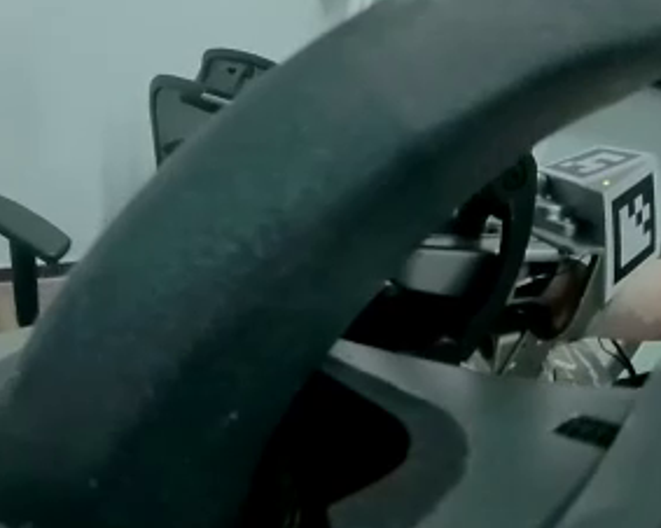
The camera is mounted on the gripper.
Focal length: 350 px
Prompt: Along the viewing direction, how far away is point (47, 281)? Report lengths in millimetres.
Response: About 1179 millimeters

Prompt: From the camera, how far is point (1, 115)? Report lengths in millimetres.
Response: About 717 millimeters

Prompt: Depth of point (82, 31) from the viewer? Report lengths in millimetres.
Response: About 792 millimeters

Prompt: Answer this for the image: point (267, 52) closer to the camera than point (87, 101)? Yes or no?
Response: No

Prompt: What's the distance from my viewpoint to point (96, 143)? Report lengths in millimetres.
Response: About 1070 millimeters

Prompt: the depth at point (71, 253)? Report lengths in millimetres.
Response: About 1240 millimeters

